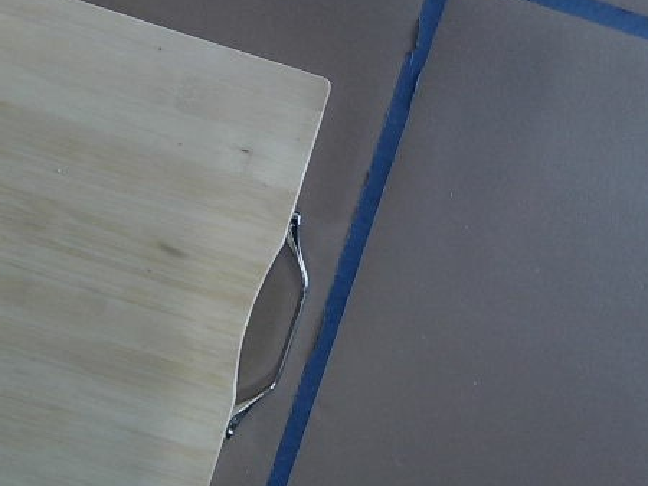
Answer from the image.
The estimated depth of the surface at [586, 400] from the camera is 35.5 centimetres.
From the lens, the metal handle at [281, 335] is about 33.6 centimetres away.
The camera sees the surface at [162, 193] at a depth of 31.3 centimetres.
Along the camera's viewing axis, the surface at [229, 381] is 32.9 centimetres out.
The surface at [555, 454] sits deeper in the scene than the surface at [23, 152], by 5.3 centimetres.
